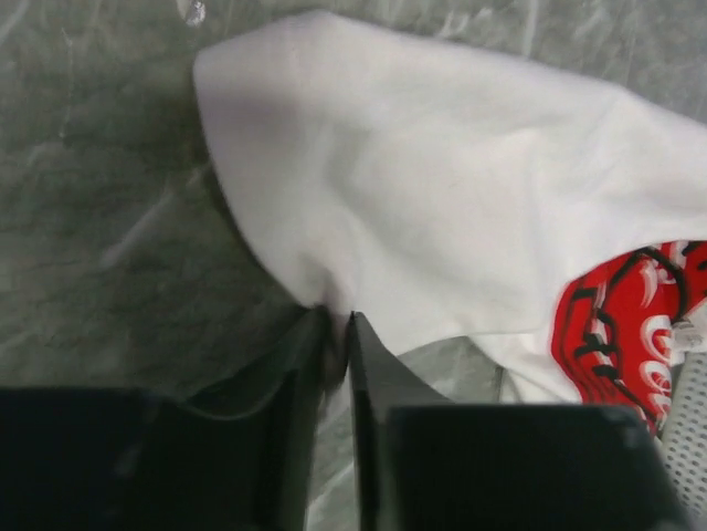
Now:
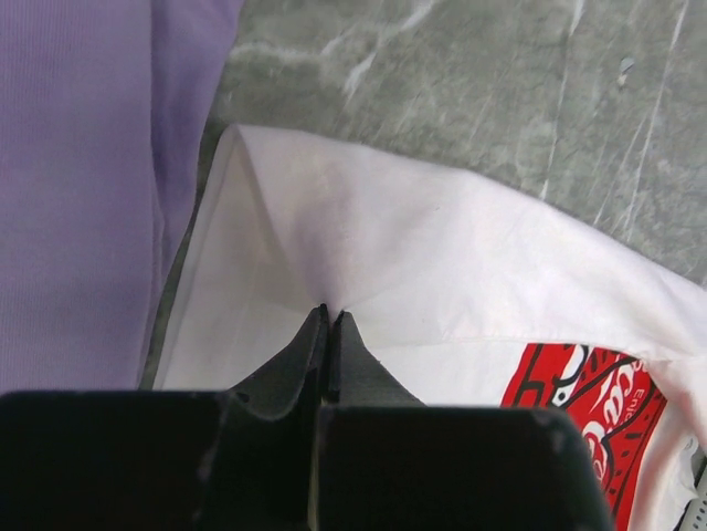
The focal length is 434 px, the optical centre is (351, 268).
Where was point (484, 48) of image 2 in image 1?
out of view
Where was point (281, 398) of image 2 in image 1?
on the gripper
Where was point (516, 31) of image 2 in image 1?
out of view
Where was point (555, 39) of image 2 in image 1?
out of view
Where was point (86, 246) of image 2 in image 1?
out of view
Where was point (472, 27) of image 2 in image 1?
out of view
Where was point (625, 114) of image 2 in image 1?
out of view
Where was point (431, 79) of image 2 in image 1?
out of view
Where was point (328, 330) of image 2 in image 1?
on the gripper
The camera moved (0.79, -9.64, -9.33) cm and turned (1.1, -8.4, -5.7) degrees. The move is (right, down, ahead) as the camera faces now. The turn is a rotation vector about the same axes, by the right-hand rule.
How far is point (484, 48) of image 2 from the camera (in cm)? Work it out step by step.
In image 1: out of view, so can't triangulate
Depth by eye ≈ 21.0 cm
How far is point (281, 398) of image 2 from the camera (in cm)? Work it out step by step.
In image 1: it moves with the camera, so can't triangulate
Depth by eye ≈ 7.5 cm
